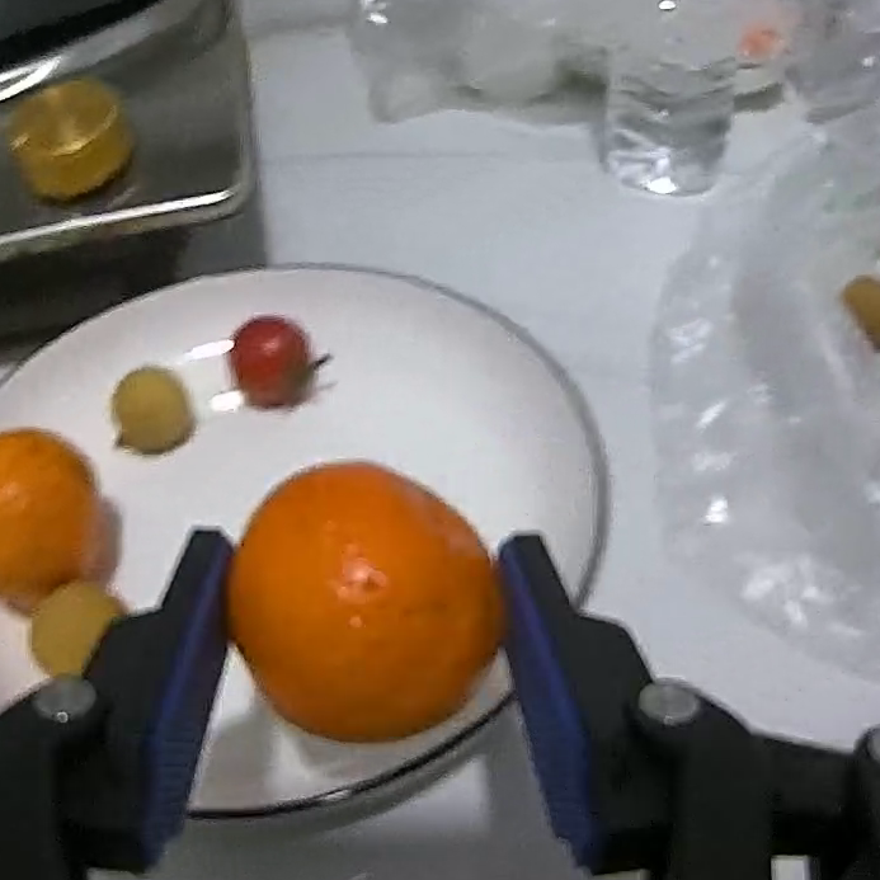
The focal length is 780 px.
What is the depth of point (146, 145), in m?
0.252
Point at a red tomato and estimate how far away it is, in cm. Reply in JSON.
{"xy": [271, 351], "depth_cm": 22.9}
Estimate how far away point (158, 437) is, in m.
0.221
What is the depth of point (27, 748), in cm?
6.7
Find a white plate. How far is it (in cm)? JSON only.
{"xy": [432, 391], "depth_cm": 23.3}
